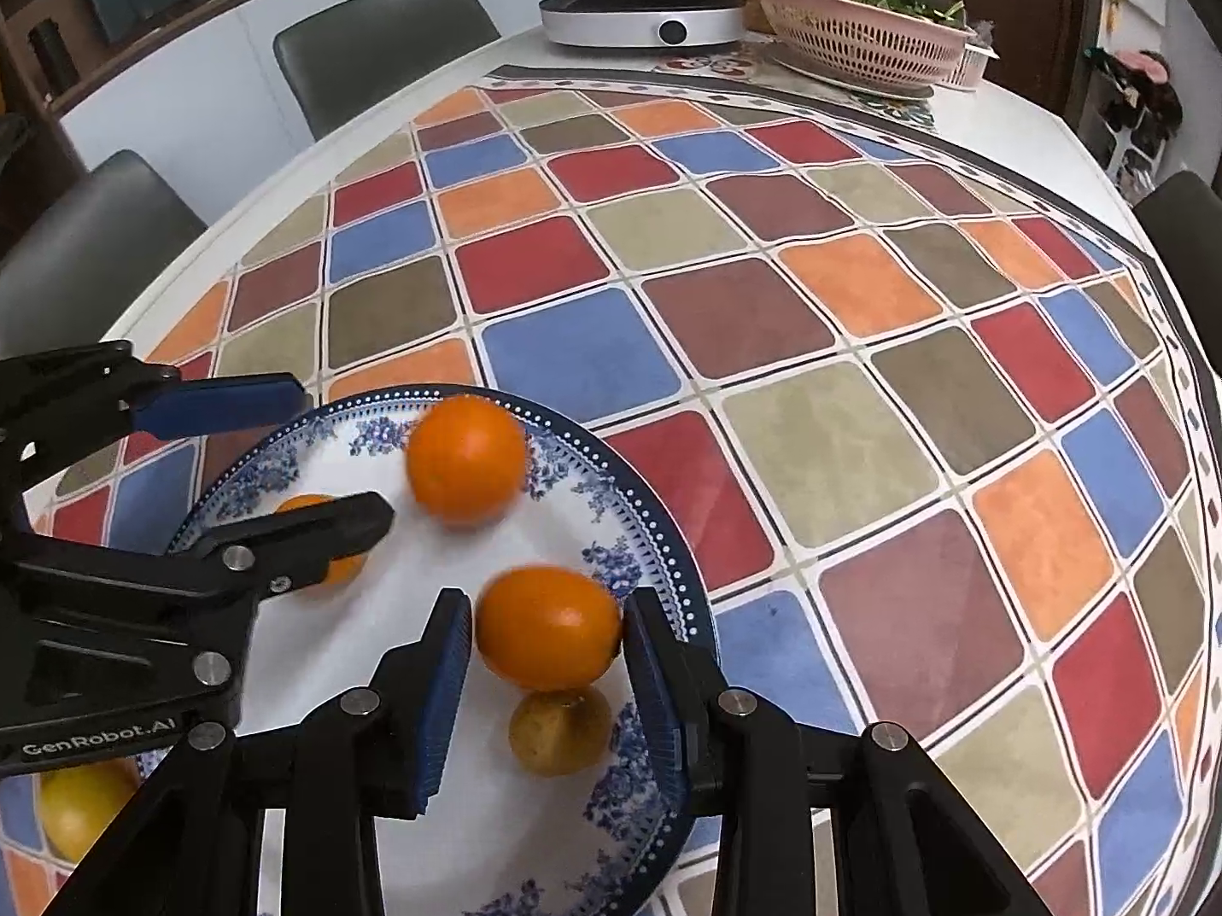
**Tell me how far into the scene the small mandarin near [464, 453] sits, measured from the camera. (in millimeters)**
Maybe 152 millimeters.

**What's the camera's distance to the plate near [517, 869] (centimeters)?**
Depth: 11.3 centimeters.

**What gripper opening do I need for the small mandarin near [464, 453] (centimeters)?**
About 3.8 centimeters, judging by the image.

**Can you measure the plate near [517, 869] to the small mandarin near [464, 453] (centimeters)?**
It comes to 12.2 centimeters.

